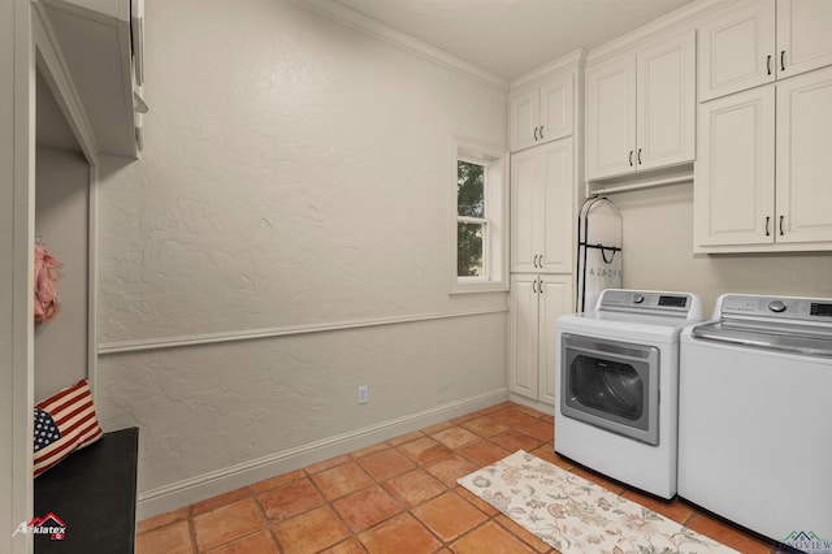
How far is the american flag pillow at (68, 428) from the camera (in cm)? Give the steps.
Endpoints: (86, 379), (34, 477)
Physical size ≈ 45.1 cm
Size in the image = √((86 − 34)² + (477 − 379)²) = 111 px
Focal length ≈ 390 px
Distance from the camera = focal length × physical size / size in the image = 390 × 45.1 / 111 = 158.5 cm
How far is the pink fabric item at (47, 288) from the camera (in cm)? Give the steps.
Endpoints: (44, 244), (42, 323)
Physical size ≈ 32.9 cm
Size in the image = √((44 − 42)² + (323 − 244)²) = 79 px
Distance from the camera = focal length × physical size / size in the image = 390 × 32.9 / 79 = 162.4 cm
